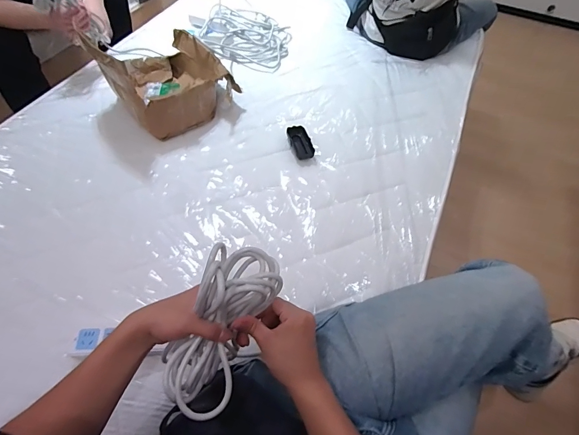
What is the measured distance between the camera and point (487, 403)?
106.9 centimetres

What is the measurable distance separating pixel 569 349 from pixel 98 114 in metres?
1.361

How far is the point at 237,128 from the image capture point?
37.74 inches

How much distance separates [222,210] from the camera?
2.579 ft

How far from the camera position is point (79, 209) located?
777mm

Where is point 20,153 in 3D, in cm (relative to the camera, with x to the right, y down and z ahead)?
(-70.3, -16.8, 87.9)

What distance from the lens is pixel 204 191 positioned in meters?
0.817

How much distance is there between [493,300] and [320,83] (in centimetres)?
85.7

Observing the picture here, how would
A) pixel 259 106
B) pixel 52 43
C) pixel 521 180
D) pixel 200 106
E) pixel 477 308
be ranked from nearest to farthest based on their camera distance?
pixel 477 308, pixel 200 106, pixel 259 106, pixel 52 43, pixel 521 180

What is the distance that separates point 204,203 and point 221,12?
2.587ft

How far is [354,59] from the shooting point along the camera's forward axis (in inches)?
46.99

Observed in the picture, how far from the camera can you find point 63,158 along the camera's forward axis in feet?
2.861

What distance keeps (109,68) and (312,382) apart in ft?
2.510

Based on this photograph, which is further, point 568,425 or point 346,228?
point 568,425

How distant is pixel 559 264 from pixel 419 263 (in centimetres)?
101.9

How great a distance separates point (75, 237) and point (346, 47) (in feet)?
3.519

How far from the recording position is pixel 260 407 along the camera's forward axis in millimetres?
441

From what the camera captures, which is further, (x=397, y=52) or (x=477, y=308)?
(x=397, y=52)

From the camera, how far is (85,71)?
3.481 ft

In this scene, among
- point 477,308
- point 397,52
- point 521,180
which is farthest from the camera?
point 521,180

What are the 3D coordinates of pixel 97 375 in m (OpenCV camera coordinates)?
(-0.229, 0.188, 0.402)

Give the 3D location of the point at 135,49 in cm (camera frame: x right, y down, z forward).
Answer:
(-52.6, -57.6, 115.5)

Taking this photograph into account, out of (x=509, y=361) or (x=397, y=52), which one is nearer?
(x=509, y=361)
